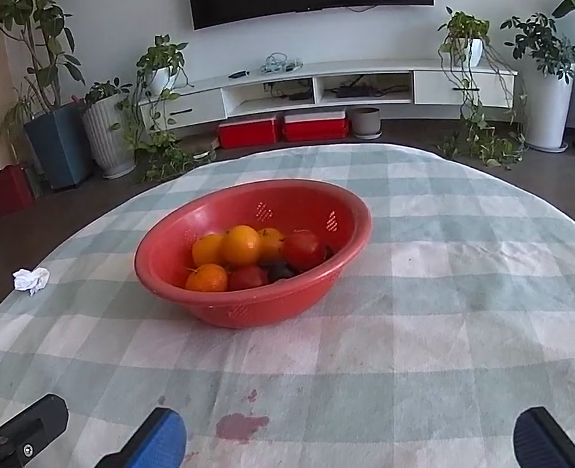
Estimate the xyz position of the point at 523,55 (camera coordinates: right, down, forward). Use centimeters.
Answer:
(119.4, -101.6, 171.5)

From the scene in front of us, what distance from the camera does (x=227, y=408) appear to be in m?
0.244

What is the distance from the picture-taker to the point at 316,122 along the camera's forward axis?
2181mm

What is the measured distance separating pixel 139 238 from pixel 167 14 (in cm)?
222.2

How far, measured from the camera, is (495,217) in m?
0.397

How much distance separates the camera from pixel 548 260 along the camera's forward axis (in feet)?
1.048

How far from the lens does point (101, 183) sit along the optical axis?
2.369 meters

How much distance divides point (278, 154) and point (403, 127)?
1784mm

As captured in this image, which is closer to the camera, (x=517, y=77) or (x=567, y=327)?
(x=567, y=327)

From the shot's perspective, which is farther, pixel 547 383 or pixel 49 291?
pixel 49 291

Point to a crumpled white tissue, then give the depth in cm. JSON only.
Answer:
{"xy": [30, 279], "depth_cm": 41.0}

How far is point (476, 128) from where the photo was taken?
181.5cm

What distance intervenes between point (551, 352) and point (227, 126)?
2.240m

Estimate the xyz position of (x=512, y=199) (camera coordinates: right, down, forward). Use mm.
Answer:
(270, -50, 432)

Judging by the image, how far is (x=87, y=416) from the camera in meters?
0.250

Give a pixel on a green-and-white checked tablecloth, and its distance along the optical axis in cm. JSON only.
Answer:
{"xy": [477, 339], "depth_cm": 25.4}

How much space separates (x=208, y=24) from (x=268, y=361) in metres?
2.327

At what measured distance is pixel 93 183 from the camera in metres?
2.417

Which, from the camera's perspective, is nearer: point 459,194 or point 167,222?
point 167,222

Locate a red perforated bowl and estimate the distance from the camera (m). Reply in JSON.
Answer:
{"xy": [230, 311], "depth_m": 0.270}
